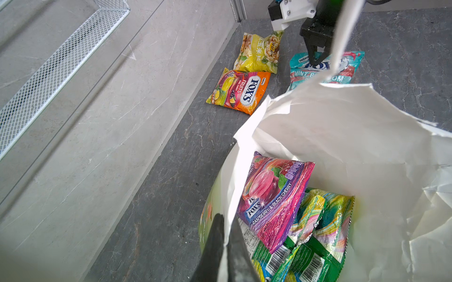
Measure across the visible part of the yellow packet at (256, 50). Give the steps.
Actual size ~ 11.8 cm
Opposite edges: (240, 48), (279, 54)
Apparent size = sqrt((279 - 240)**2 + (54 - 48)**2) = 39 px
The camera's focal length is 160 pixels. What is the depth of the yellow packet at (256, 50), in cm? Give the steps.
Distance = focal length * actual size / apparent size = 160 * 11.8 / 39 = 48.4 cm
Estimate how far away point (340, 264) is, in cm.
17.8
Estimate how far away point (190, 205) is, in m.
0.391
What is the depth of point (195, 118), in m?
0.509
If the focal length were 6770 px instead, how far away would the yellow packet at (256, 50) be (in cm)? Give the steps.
Distance = focal length * actual size / apparent size = 6770 * 11.8 / 39 = 2048.4 cm
